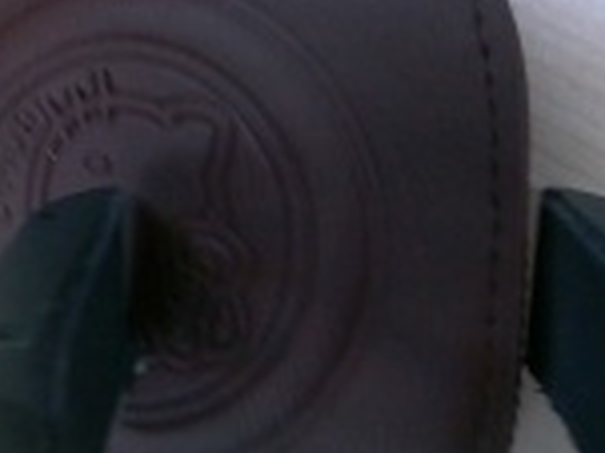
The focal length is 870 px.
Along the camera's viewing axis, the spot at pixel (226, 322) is 104 mm out.
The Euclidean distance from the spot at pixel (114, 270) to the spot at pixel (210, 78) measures 27 mm.
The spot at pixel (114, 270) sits 87 mm from the camera.
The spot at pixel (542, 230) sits 92 mm from the camera.
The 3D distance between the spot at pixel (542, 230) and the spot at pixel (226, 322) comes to 38 mm.
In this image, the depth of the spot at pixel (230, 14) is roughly 98 mm.
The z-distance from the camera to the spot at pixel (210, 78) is 100 mm.
